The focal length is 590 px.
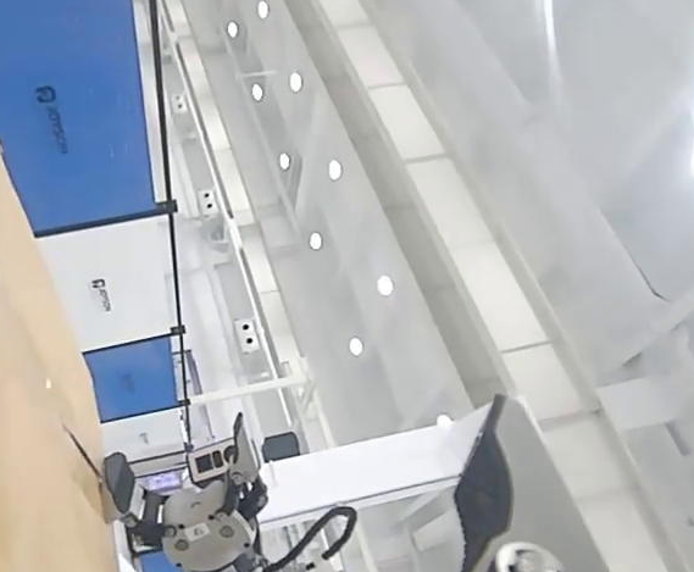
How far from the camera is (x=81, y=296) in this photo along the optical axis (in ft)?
11.903

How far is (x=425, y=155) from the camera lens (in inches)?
261.41

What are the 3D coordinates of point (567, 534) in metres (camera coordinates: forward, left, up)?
(0.095, -0.034, -0.039)

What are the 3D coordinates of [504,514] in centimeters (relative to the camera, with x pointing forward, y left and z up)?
(9.9, -2.6, -3.7)

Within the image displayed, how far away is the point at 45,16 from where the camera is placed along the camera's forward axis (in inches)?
87.53

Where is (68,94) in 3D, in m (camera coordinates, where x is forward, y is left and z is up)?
(2.519, 1.220, 0.878)

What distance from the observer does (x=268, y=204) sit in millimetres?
8438

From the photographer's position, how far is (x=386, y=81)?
692.3 centimetres

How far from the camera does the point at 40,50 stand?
7.586 ft

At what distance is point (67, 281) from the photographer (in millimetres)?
3448

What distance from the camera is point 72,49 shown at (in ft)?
7.776

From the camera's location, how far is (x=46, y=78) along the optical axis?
95.14 inches
